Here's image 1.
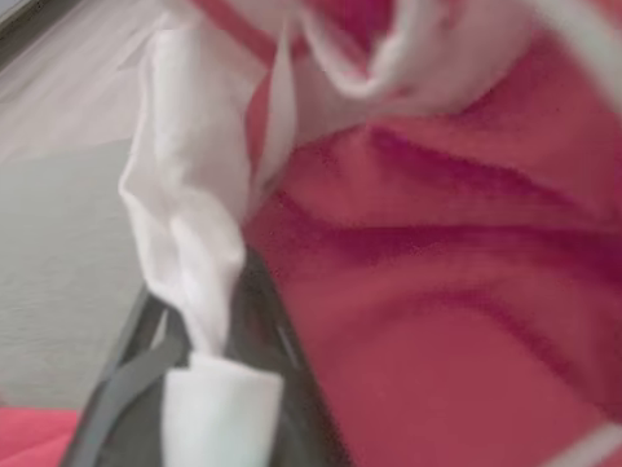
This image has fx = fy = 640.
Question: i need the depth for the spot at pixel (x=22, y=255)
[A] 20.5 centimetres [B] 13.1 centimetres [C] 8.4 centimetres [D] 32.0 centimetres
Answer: [D] 32.0 centimetres

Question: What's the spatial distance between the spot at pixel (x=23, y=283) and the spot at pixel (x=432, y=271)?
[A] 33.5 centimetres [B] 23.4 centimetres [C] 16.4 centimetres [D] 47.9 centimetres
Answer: [B] 23.4 centimetres

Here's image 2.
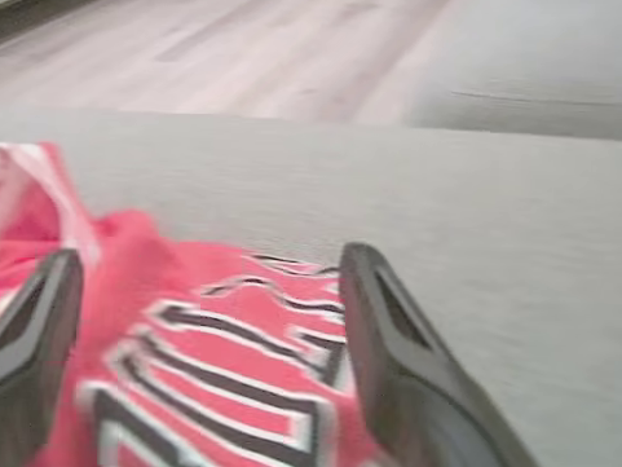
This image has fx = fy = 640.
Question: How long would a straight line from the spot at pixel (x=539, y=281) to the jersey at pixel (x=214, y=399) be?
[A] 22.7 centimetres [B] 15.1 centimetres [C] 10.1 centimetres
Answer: [B] 15.1 centimetres

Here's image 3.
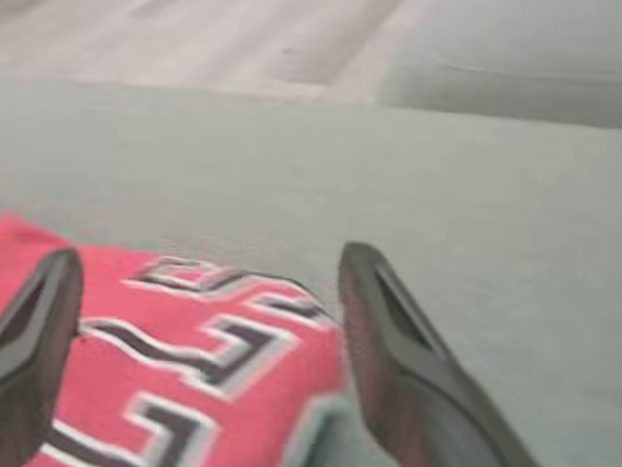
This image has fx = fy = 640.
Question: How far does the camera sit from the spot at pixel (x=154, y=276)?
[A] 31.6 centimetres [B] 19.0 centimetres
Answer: [B] 19.0 centimetres

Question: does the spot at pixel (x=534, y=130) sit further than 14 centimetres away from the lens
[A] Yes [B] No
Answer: [A] Yes

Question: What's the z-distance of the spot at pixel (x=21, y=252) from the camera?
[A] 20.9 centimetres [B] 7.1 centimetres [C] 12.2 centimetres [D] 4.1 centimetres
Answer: [A] 20.9 centimetres

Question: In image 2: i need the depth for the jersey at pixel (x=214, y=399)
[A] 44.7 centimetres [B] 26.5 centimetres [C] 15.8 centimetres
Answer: [C] 15.8 centimetres

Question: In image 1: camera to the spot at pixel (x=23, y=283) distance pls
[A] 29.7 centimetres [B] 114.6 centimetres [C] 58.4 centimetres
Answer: [A] 29.7 centimetres

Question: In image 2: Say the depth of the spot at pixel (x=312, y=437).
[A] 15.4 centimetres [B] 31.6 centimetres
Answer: [A] 15.4 centimetres

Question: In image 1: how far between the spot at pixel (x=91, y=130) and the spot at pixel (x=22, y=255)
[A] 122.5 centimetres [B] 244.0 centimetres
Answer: [A] 122.5 centimetres

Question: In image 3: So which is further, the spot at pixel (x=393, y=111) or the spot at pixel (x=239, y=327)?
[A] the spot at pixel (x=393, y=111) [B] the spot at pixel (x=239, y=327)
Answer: [A] the spot at pixel (x=393, y=111)

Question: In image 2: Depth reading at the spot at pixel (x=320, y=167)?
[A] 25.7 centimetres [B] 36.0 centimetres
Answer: [B] 36.0 centimetres

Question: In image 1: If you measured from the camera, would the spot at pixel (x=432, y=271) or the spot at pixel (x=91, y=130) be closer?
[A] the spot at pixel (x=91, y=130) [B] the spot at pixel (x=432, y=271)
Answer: [B] the spot at pixel (x=432, y=271)

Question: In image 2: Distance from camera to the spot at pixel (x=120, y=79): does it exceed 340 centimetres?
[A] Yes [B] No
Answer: [B] No

